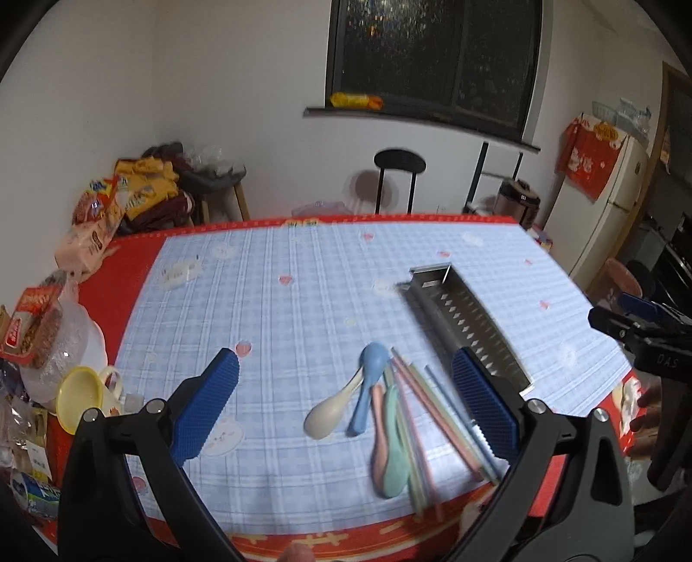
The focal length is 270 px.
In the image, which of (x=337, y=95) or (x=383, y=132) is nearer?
(x=337, y=95)

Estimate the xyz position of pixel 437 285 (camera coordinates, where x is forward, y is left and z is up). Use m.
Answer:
(0.508, -0.180, -0.015)

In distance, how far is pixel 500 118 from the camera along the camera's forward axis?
53.00 inches

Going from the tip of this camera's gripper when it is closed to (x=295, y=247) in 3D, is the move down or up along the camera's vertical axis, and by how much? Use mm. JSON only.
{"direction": "up", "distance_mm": 99}

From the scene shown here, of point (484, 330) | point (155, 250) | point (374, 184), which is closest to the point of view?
point (484, 330)

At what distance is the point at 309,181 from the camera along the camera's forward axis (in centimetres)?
131.5

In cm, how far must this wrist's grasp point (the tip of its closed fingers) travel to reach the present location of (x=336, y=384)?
24.2

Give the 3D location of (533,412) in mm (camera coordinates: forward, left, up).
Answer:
(58, -56, -41)

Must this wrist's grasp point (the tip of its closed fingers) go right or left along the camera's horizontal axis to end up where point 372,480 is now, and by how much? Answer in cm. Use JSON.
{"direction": "right", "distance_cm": 3.1}

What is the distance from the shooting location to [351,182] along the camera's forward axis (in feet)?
4.506

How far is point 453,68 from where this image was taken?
3.562 ft

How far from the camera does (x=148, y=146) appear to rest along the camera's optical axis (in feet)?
2.841

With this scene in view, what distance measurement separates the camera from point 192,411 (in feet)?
0.225

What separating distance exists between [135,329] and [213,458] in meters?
0.276

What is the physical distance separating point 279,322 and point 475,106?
1.707 metres

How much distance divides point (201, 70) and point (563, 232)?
8.164 ft

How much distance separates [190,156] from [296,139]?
1.684 feet

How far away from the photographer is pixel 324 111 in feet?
3.579

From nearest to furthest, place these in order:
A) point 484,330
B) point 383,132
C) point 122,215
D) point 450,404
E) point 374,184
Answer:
point 450,404, point 484,330, point 122,215, point 383,132, point 374,184

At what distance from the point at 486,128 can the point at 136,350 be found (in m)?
1.917

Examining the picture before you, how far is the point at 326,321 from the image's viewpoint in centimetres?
42.5

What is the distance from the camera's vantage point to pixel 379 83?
1116mm

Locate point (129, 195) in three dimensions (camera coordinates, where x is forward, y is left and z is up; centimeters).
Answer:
(63.5, 71.7, 27.3)

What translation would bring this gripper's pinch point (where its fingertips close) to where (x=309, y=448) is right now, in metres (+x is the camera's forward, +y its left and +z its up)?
(0.144, 0.044, -0.173)

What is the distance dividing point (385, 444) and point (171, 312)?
407mm

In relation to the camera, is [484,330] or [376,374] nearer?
[376,374]

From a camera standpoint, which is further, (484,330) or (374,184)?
(374,184)
